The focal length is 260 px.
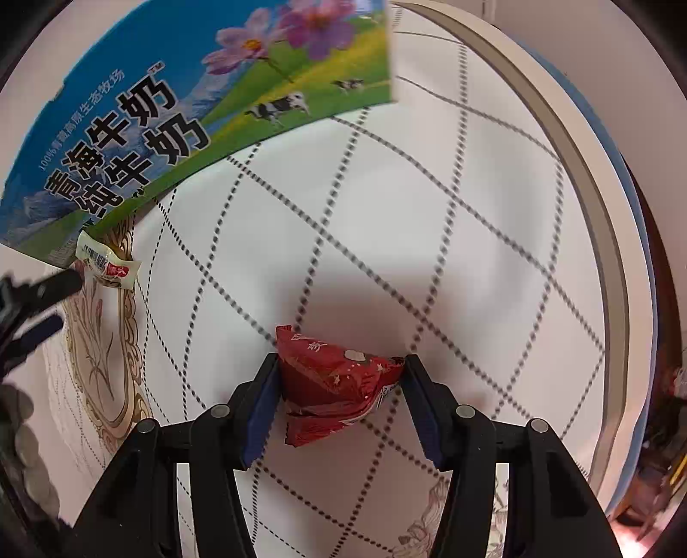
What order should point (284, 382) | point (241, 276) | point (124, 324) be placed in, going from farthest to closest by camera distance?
1. point (124, 324)
2. point (241, 276)
3. point (284, 382)

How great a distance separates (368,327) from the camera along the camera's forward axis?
11.7 centimetres

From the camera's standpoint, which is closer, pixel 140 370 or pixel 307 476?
pixel 307 476

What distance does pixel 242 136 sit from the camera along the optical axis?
13.2cm

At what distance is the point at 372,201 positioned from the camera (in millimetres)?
122

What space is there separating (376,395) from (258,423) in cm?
4.7

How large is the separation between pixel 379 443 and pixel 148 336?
0.539 feet

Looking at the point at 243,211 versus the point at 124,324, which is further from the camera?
the point at 124,324

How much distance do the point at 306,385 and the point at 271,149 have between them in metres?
0.129

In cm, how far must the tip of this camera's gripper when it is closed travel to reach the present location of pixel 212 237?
10.1

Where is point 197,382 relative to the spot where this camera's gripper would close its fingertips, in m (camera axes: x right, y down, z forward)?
(-0.085, 0.017, 0.003)

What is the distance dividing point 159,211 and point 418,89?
0.193 meters

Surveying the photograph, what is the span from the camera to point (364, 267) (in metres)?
0.120

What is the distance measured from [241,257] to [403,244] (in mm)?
81

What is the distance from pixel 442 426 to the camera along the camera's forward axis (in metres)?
0.068

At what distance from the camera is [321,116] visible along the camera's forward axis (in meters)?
0.131

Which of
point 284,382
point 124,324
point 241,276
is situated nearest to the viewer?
point 284,382

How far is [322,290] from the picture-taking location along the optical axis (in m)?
0.122

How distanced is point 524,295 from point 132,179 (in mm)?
240

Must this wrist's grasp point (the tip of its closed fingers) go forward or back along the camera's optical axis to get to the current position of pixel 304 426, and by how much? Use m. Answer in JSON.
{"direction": "back", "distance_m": 0.024}

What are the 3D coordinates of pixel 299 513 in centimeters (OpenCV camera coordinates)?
(-2.5, 13.1, 11.4)

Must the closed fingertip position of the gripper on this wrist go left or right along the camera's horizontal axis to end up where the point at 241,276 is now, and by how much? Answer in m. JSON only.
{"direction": "left", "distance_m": 0.052}

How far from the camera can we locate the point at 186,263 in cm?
13.9

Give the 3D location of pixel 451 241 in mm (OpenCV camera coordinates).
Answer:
(50, -23, 112)

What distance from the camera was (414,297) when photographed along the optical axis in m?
0.114

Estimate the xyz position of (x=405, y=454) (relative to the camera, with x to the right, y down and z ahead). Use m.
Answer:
(0.031, 0.080, 0.110)
